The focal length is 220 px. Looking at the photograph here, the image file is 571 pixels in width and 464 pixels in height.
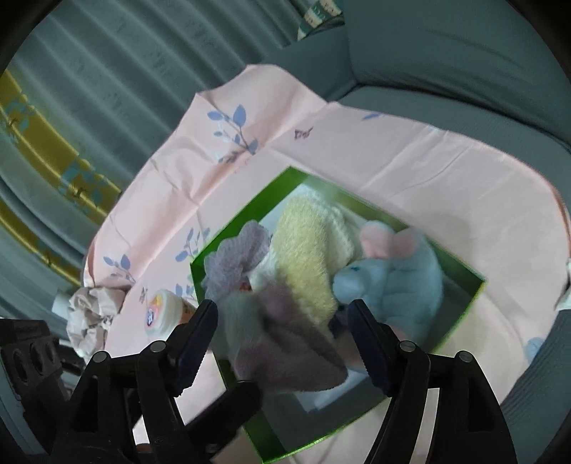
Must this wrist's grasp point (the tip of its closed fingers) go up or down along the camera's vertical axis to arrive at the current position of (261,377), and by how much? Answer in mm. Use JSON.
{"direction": "down", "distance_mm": 50}

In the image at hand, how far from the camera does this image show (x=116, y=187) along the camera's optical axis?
2.771ft

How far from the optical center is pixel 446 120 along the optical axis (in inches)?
11.27

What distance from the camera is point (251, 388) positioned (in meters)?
0.084

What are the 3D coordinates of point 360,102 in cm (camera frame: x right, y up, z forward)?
(20.0, 37.2, 46.6)

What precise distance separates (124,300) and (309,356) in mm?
730

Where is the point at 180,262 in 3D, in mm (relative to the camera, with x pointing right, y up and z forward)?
(-239, -41, 470)

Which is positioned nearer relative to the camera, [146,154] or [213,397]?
[213,397]

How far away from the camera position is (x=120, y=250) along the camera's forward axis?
1.883ft

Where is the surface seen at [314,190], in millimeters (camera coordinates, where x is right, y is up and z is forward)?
(40, 72, 285)

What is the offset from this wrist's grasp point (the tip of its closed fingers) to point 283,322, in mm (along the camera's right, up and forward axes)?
(-1, -18, 17)

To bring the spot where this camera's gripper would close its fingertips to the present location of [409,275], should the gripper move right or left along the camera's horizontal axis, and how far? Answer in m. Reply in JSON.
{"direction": "right", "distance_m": 0.084}

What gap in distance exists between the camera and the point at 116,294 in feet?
1.853

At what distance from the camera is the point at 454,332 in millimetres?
144

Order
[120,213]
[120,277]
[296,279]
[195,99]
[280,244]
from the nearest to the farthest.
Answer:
[296,279]
[280,244]
[195,99]
[120,213]
[120,277]

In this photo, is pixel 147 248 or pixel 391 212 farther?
pixel 147 248

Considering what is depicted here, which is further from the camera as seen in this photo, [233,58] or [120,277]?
[233,58]

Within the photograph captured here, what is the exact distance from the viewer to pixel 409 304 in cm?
12.8

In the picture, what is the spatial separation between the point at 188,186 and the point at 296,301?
545mm

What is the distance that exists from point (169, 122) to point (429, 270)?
3.541 feet

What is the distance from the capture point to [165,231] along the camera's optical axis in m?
0.598

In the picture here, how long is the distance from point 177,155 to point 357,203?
21.62 inches

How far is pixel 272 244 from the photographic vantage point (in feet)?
0.648

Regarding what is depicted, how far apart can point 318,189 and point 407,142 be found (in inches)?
7.78

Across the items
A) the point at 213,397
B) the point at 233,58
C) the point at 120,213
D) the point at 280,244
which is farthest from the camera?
the point at 233,58

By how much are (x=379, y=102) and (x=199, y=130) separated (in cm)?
48.0

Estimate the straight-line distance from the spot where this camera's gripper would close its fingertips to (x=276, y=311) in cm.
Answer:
2.5
